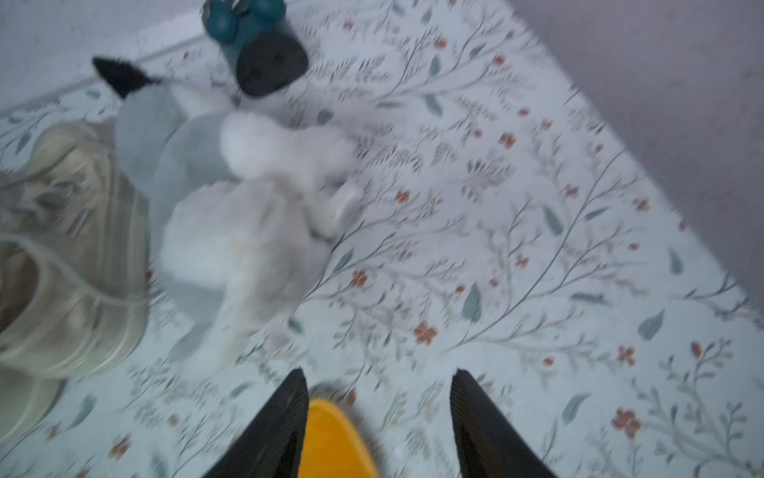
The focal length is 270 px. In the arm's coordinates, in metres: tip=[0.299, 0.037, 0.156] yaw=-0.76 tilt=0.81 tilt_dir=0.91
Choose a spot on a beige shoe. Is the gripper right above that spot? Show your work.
Beige shoe: pixel (73, 234)
Going straight down, the gripper lands at: (397, 357)
Offset right in the image: about -0.289 m
Offset up in the image: about 0.094 m
Image right, in the arm's axes = (cos(yaw), sin(yaw)) = (cos(-0.76), sin(-0.76)) = (0.725, -0.689)
Image up, in the arm's axes = (-sin(yaw), cos(yaw)) = (0.689, 0.725)
Move = offset right * image right + offset up * image up = -0.289 * (0.725, -0.689) + 0.094 * (0.689, 0.725) = (-0.145, 0.267) m
Target = tip + move = (0.299, 0.037) + (-0.145, 0.267) = (0.154, 0.304) m
Distance to move = sqrt((-0.145)^2 + 0.267^2) = 0.304 m
Lined up (within 0.02 m)? 0.304 >= 0.02, so no
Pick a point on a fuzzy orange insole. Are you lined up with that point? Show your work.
Fuzzy orange insole: pixel (335, 453)
Going straight down, the gripper lands at: (397, 357)
Offset right in the image: about -0.048 m
Offset up in the image: about -0.064 m
Image right, in the arm's axes = (cos(yaw), sin(yaw)) = (cos(-0.76), sin(-0.76)) = (0.725, -0.689)
Image up, in the arm's axes = (-sin(yaw), cos(yaw)) = (0.689, 0.725)
Move = offset right * image right + offset up * image up = -0.048 * (0.725, -0.689) + (-0.064) * (0.689, 0.725) = (-0.079, -0.013) m
Target = tip + move = (0.299, 0.037) + (-0.079, -0.013) = (0.220, 0.024) m
Distance to move = sqrt((-0.079)^2 + (-0.013)^2) = 0.080 m
Lined up (within 0.02 m)? 0.080 >= 0.02, so no
